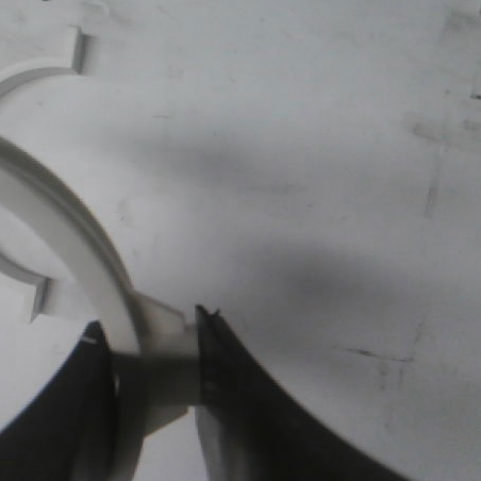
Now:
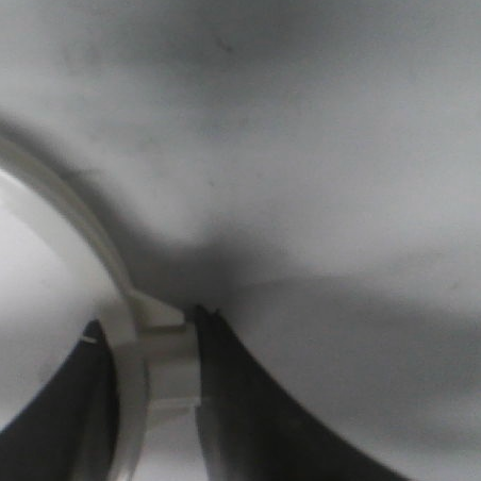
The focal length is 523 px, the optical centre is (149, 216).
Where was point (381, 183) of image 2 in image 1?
[278, 154]
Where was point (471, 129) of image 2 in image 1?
[318, 139]
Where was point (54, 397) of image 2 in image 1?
on the gripper
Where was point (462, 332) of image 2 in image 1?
[304, 231]
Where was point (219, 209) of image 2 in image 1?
[210, 149]
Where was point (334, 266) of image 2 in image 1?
[253, 186]
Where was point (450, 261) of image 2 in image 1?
[303, 195]
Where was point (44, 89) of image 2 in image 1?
[152, 84]
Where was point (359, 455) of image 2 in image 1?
on the gripper
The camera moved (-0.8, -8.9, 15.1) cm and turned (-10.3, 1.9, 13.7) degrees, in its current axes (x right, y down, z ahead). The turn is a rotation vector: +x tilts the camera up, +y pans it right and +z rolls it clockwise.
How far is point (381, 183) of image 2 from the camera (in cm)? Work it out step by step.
Match in image 1: (278, 154)
Lens distortion: small
Without the rotation = (278, 154) rotated by (10.3, -1.9, -13.7) degrees = (235, 29)
Disparity in y = 29 - 183 = -154 px
Pixels from centre = 29 - 216 = -187 px
Depth = (focal length * move down - pixels from centre * move ahead) / disparity = (523 * (-8.9) - (-187) * 15.1) / (-154) = (-4654.7 - (-2823.7)) / (-154) = -1831 / (-154) = 11.9 cm
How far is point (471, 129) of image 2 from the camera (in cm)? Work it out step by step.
Match in image 1: (318, 139)
Lens distortion: small
Without the rotation = (318, 139) rotated by (10.3, -1.9, -13.7) degrees = (272, 3)
Disparity in x = 272 - 471 = -199 px
Pixels from centre = 272 - 149 = 123 px
Depth = (focal length * move right - pixels from centre * move ahead) / disparity = (523 * (-0.8) - 123 * 15.1) / (-199) = (-418.4 - 1857.3) / (-199) = -2275.7 / (-199) = 11.4 cm
